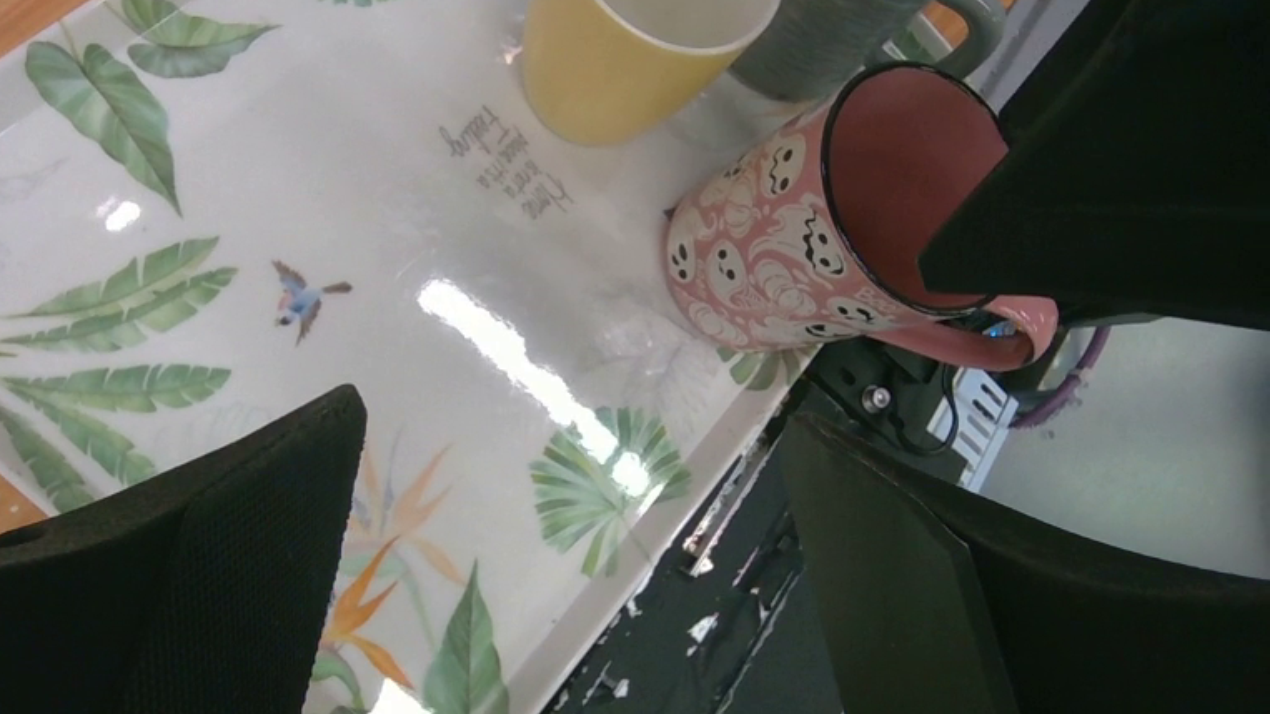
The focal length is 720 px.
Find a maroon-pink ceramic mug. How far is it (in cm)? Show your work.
Location: (801, 232)
Edge pixels: (856, 333), (877, 69)
Size in the image = sqrt((877 - 856)^2 + (333 - 69)^2) = 265 px
Actual size ≈ 8.8 cm
Depth = focal length * actual size / size in the image = 720 * 8.8 / 265 = 23.9 cm
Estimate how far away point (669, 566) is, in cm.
31.7
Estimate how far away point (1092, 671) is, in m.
0.060
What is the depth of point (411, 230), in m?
0.300
